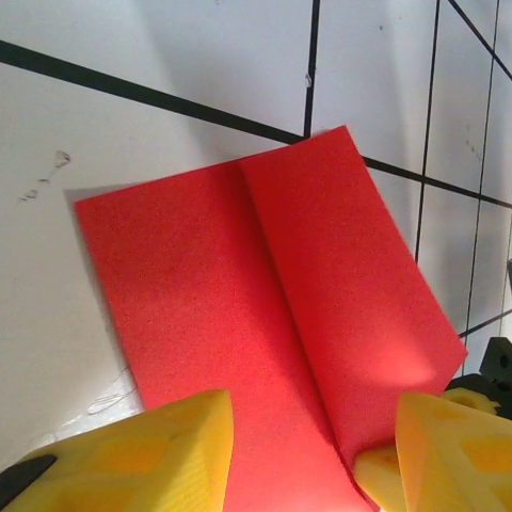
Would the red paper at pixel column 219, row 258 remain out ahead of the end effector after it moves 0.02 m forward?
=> Yes
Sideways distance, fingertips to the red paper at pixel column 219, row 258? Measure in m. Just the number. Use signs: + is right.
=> -0.027
